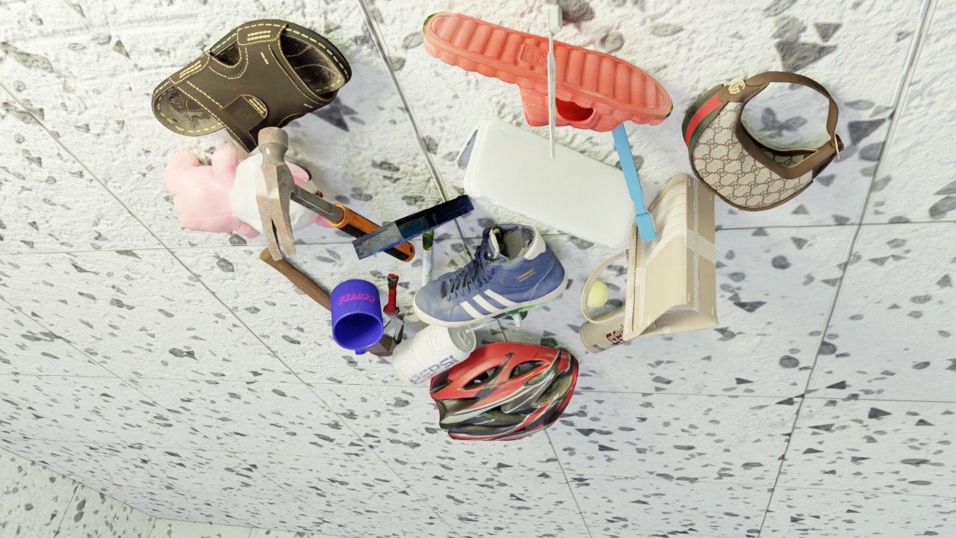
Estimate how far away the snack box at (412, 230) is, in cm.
85.1
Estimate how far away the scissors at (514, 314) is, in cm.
100.3
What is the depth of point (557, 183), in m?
0.758
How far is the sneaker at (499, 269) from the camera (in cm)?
94.2
